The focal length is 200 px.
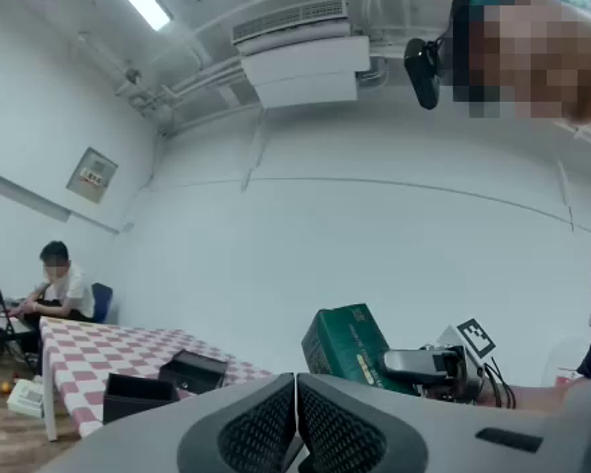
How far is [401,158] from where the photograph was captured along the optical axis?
4.525ft

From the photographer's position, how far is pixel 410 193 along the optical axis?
125.0 centimetres

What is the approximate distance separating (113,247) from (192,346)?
2121 mm

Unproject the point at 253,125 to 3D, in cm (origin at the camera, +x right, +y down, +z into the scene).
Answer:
(-44.1, -122.1, 210.4)

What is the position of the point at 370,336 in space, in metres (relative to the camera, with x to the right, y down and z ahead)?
(0.081, 0.104, 0.189)

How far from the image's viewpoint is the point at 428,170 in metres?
1.277

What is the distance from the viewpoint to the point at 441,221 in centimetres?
111.3

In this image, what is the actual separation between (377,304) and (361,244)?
1.241 feet

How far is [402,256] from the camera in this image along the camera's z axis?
1110 millimetres

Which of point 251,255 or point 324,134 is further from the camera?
point 324,134

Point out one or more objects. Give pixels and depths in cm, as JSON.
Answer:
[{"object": "packet", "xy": [351, 345], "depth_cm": 17.8}]

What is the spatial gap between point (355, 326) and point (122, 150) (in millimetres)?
3297

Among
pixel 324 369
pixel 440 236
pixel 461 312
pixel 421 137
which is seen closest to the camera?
pixel 324 369

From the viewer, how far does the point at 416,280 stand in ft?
3.381

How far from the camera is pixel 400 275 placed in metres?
1.072

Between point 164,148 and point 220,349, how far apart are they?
298.2 cm

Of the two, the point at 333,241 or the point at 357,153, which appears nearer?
the point at 333,241

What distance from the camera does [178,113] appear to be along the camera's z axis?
240.4 centimetres
